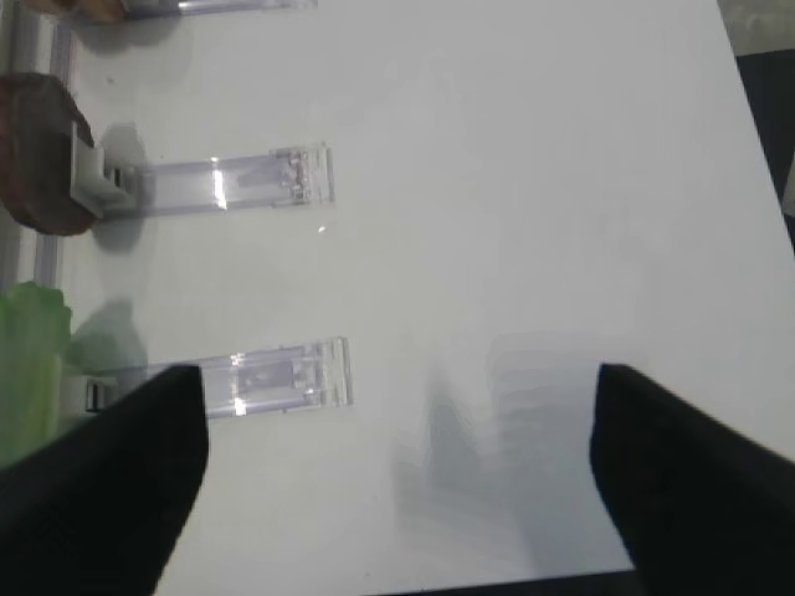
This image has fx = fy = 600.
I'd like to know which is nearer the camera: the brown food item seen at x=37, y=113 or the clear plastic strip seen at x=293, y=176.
the brown food item
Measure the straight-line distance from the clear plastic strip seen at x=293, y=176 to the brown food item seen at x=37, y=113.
5.4 in
